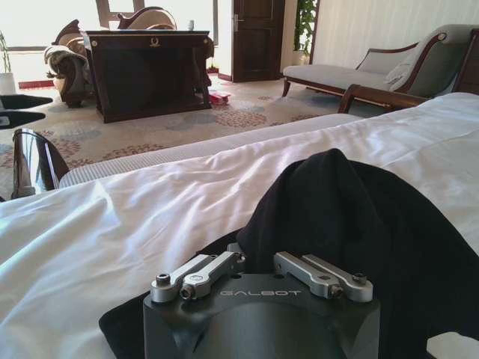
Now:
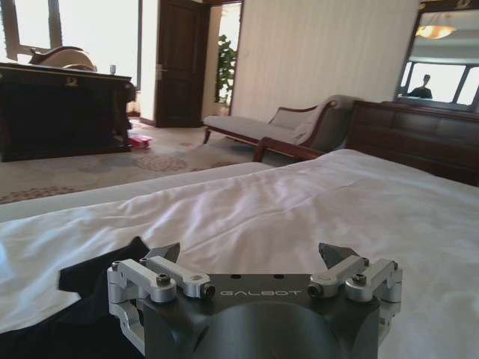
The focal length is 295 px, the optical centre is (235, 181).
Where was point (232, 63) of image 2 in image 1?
[314, 3]
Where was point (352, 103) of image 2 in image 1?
[469, 34]
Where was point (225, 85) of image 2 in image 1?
[306, 30]
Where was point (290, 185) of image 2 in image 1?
[386, 138]
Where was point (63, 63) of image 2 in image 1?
[146, 24]
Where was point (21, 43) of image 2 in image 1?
[110, 10]
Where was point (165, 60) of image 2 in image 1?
[242, 9]
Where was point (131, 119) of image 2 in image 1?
[210, 75]
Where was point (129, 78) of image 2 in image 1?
[207, 33]
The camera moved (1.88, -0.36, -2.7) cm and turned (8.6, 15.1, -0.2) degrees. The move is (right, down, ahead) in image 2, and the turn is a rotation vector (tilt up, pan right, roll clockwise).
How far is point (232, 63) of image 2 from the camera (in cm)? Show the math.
Match in image 1: (314, 3)
Lens distortion: small
Without the rotation = (314, 3) rotated by (-8.6, -15.1, 0.2) degrees = (232, 64)
Shift in y = 64 - 63 = 1 px, too small to triangulate
Estimated depth: about 502.9 cm
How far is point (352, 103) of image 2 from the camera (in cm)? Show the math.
Match in image 1: (469, 34)
Lens distortion: small
Without the rotation = (469, 34) rotated by (-8.6, -15.1, 0.2) degrees = (354, 103)
Shift in x = 354 - 352 = 2 px, too small to triangulate
Estimated depth: about 289.3 cm
